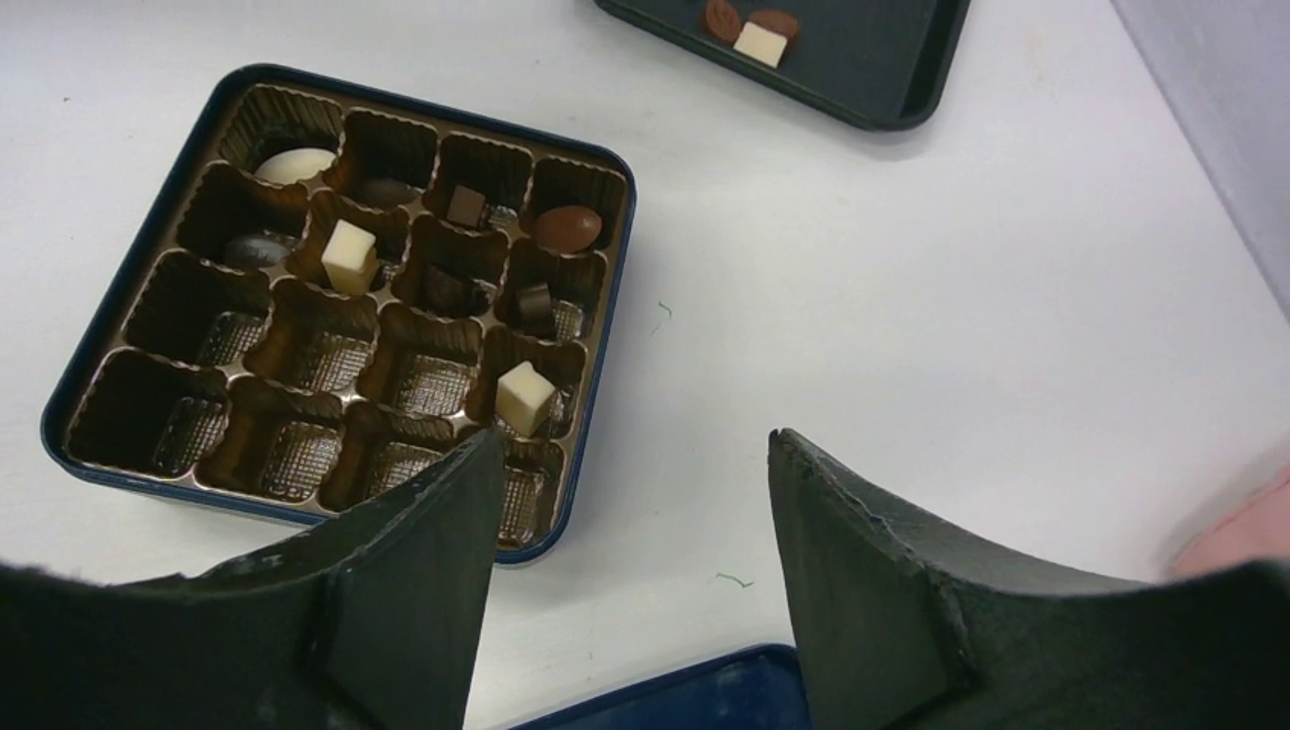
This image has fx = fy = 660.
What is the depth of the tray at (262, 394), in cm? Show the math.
Actual span ≈ 18.3 cm
Edge pixels: (124, 260), (600, 364)
Span in the image = √((600 - 124)² + (364 - 260)²) = 487 px
Distance from the camera = focal length · actual span / span in the image = 660 · 18.3 / 487 = 24.8 cm
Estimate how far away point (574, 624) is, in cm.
28.2
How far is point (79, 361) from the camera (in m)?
0.23
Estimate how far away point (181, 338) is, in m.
0.27
